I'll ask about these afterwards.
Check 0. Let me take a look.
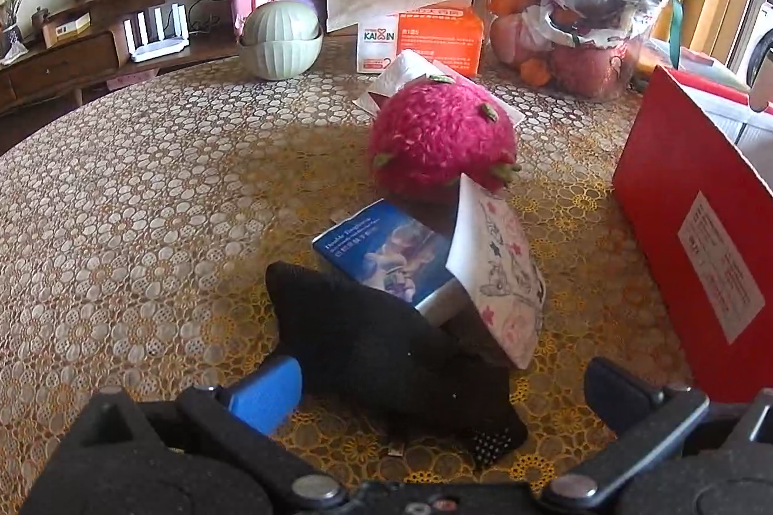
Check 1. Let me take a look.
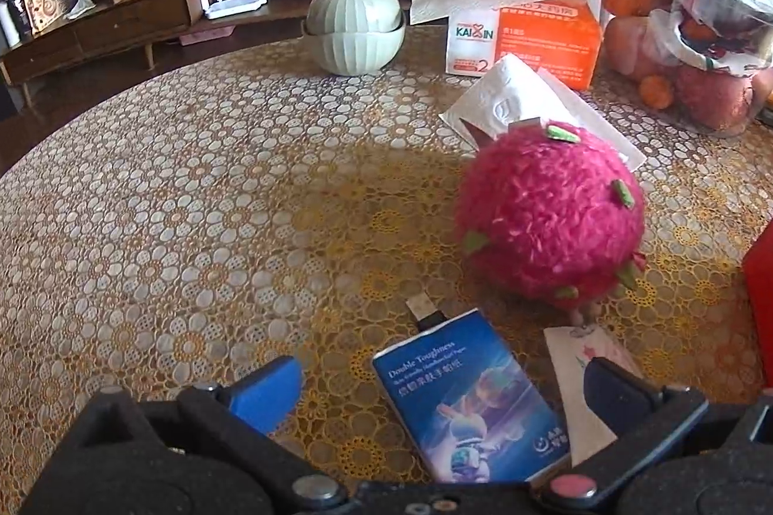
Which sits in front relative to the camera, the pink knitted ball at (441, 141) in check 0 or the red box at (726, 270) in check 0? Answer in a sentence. That's the red box.
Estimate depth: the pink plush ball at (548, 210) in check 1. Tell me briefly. Roughly 178 millimeters from the viewpoint.
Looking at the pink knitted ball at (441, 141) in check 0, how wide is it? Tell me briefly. Around 91 millimeters, I'd say.
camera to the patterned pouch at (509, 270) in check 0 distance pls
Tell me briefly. Roughly 224 millimeters from the viewpoint.
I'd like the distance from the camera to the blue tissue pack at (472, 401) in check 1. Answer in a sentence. The blue tissue pack at (472, 401) in check 1 sits about 158 millimeters away.
